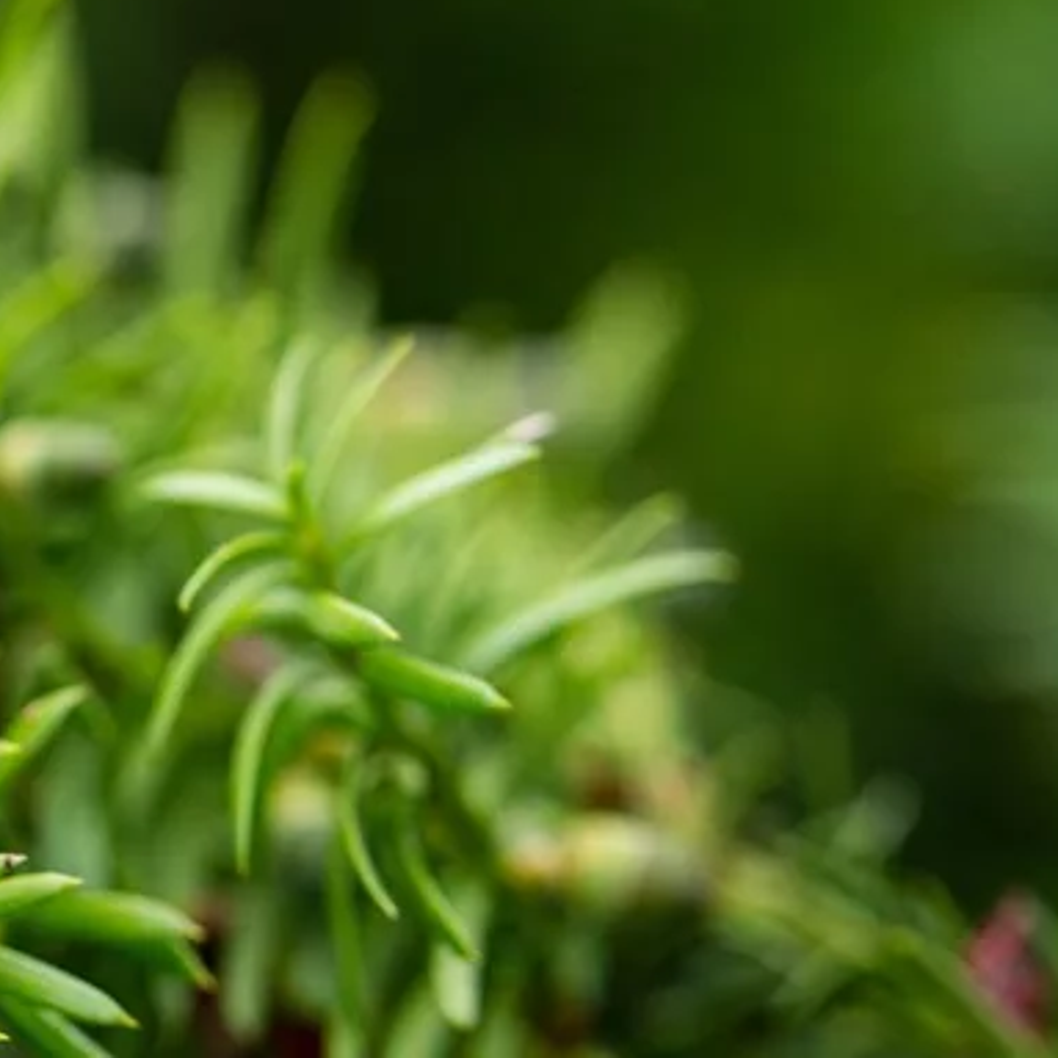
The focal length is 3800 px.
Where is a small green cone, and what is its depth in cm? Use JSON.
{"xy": [611, 866], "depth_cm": 19.3}
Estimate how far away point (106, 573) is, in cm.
19.7
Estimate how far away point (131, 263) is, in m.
0.24
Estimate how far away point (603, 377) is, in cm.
25.7
